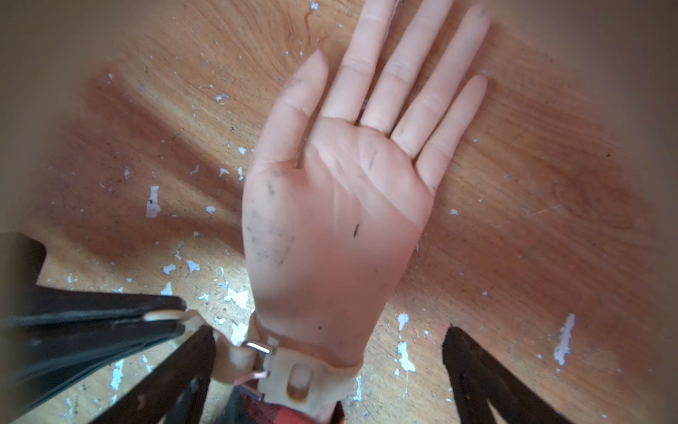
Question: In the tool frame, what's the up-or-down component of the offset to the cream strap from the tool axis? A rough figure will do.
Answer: down: 20 millimetres

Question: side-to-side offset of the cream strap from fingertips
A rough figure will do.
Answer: left: 14 millimetres

